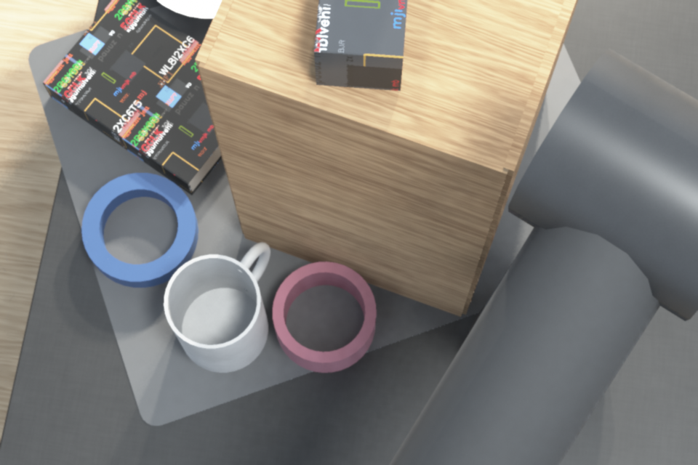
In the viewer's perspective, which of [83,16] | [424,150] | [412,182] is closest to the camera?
[424,150]

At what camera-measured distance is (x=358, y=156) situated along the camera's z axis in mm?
996

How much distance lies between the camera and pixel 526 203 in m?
0.73

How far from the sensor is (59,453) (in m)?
1.28

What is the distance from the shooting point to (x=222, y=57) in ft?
3.10

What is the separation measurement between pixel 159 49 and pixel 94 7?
0.92 meters

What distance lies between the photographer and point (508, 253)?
1337 mm

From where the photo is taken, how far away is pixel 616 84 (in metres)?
0.71

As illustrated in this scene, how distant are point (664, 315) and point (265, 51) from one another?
0.56 m

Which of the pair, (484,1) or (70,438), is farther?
(70,438)

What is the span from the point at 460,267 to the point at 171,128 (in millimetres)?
346

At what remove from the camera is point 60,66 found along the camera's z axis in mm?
1358

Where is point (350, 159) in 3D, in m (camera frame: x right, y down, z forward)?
(0.001, -0.054, 1.009)

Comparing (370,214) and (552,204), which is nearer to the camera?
(552,204)

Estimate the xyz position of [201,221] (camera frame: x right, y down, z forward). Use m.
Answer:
(-0.145, -0.010, 1.348)

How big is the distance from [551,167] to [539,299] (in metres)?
0.07

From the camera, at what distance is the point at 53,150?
216.3 centimetres

